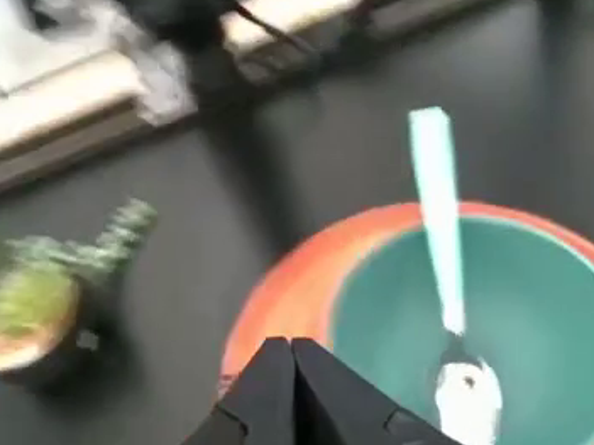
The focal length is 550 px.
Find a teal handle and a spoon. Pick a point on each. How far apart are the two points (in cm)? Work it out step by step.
Teal handle: at (429, 120), depth ≈ 31.0 cm
Spoon: at (466, 384), depth ≈ 32.5 cm
Difference in the image plane ≈ 15.6 cm
Depth difference = 32.5 - 31.0 = 1.5 cm
Distance = √(difference in the image plane² + depth difference²) = √(15.6² + 1.5²) = 15.7 cm
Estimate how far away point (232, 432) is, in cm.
6.7
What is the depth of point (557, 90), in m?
0.449
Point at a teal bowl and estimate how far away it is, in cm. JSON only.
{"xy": [549, 334], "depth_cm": 30.3}
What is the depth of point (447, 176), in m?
0.310
